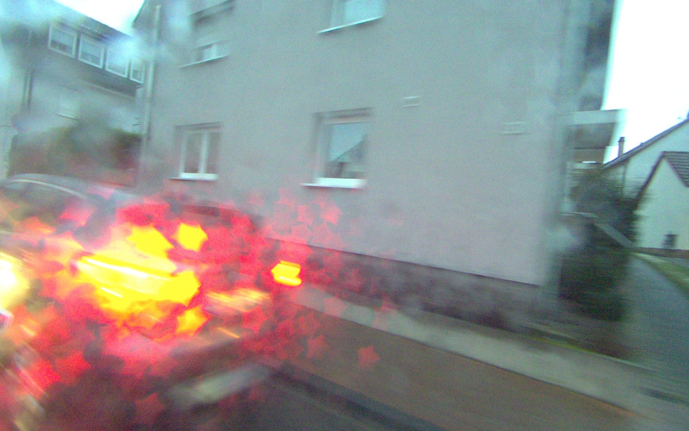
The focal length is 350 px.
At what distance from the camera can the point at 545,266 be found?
4.98 m

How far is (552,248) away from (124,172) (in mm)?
10208

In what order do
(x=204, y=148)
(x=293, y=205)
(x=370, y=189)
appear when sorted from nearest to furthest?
(x=370, y=189), (x=293, y=205), (x=204, y=148)

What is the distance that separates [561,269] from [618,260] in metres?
1.00

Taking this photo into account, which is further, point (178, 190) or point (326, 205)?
point (178, 190)

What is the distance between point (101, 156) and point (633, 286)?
43.8ft

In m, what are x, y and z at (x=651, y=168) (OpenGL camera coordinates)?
(20.26, 3.58, -23.48)

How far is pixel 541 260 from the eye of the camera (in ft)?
14.5

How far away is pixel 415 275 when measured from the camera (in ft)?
14.9

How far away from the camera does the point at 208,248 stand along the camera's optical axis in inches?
116

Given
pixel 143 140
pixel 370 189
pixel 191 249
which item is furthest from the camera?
pixel 143 140

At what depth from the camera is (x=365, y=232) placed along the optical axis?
19.2 feet

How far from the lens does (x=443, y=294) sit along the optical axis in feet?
14.5

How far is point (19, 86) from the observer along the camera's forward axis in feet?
51.9

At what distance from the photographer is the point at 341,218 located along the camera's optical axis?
20.0ft

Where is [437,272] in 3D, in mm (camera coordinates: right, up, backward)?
(1286, -638, -4961)

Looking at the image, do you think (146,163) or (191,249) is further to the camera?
(146,163)

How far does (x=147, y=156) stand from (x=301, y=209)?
19.0ft

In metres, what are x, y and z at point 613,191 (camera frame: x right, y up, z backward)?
(6.43, 0.77, -8.51)

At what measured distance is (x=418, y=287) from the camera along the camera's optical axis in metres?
4.61

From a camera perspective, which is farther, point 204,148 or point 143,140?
point 143,140

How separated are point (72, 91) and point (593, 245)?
22114 millimetres

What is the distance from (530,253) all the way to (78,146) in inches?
415
